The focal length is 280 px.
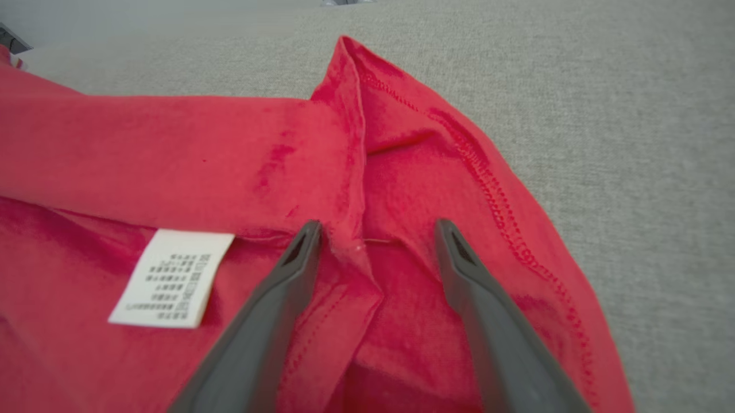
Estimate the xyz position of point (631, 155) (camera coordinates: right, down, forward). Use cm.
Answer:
(10.5, -1.9, 11.0)

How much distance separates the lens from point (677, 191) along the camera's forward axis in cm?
10.0

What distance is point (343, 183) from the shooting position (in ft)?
0.370

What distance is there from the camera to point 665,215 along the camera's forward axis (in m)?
0.096

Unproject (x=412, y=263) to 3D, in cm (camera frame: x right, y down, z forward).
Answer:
(1.5, 2.0, 9.8)

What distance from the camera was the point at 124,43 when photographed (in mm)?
251

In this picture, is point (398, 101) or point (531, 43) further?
point (531, 43)

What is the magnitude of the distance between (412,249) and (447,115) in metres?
0.062

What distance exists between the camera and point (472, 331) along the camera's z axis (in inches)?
2.85

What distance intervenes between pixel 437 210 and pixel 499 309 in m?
0.045

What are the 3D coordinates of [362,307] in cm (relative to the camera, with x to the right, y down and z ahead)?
(-0.2, 3.3, 9.1)

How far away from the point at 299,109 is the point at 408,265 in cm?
9.2

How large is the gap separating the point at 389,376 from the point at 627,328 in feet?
0.239

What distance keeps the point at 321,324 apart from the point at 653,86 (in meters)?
0.178

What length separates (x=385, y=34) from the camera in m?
0.182

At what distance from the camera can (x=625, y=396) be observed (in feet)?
0.238

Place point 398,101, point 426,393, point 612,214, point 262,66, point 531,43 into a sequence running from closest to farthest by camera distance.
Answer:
point 426,393 < point 612,214 < point 398,101 < point 531,43 < point 262,66

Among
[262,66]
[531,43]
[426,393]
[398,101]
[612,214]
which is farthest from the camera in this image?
[262,66]

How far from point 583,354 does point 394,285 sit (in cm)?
5.7

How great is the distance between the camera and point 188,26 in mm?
243

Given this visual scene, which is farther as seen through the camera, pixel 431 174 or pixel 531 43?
pixel 531 43

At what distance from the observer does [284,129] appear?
0.427ft

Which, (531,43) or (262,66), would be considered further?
(262,66)
